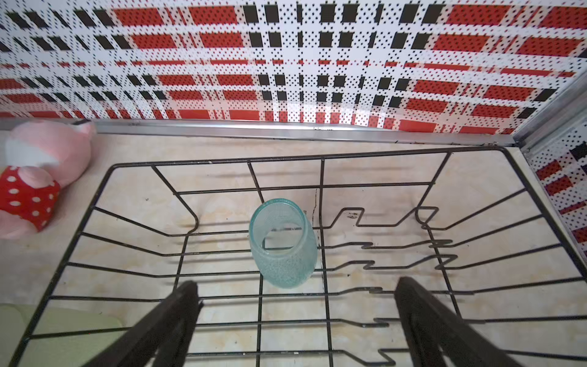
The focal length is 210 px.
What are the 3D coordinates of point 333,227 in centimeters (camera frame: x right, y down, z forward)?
(5.3, 6.8, 30.5)

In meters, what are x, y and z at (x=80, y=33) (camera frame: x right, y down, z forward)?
(-0.348, -0.219, 0.330)

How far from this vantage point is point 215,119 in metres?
0.462

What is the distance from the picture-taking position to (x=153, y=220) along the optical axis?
32.5 cm

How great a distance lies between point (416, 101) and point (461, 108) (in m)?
0.080

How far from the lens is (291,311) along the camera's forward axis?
0.837 feet

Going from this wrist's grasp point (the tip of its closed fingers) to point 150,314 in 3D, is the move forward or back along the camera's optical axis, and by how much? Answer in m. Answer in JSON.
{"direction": "back", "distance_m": 0.025}

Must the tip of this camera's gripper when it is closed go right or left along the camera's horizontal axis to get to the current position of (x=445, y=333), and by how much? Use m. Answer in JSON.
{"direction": "right", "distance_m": 0.052}

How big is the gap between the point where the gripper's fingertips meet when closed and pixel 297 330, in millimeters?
192

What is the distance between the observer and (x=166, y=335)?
67mm

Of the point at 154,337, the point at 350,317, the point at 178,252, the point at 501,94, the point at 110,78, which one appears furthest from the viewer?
the point at 110,78

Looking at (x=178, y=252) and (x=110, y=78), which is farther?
(x=110, y=78)

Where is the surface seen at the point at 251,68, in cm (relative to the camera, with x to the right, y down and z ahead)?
(-8.1, -18.4, 36.6)

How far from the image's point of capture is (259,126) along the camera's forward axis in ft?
1.430

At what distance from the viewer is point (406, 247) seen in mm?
284

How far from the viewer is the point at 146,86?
1.347ft

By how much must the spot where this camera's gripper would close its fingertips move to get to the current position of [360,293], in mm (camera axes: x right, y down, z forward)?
(82, 85, 167)

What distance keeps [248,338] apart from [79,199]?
0.361 meters

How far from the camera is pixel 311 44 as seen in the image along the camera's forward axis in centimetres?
32.5

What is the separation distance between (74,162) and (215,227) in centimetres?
26.0

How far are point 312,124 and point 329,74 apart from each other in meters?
0.099

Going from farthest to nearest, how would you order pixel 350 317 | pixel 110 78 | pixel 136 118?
pixel 136 118, pixel 110 78, pixel 350 317

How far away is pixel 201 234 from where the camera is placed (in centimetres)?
30.5

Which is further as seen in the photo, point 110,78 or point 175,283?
point 110,78

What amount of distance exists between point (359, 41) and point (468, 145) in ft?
0.941

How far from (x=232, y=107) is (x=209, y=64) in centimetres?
9.3
